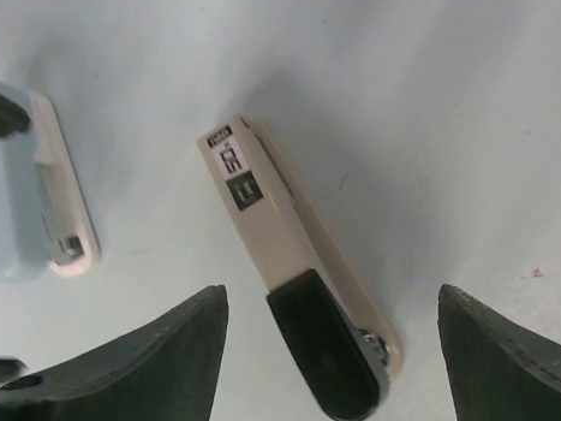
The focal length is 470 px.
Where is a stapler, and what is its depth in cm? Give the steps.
Position in the image: (344, 343)
Endpoints: (226, 122), (377, 406)
Apparent size = sqrt((377 - 226)^2 + (406 - 122)^2) = 322 px
Real size ≈ 13.9 cm
Distance = focal length * real size / apparent size = 470 * 13.9 / 322 = 20.3 cm
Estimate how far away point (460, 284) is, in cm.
23.3
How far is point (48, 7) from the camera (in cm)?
26.4
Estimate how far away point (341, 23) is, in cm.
23.5
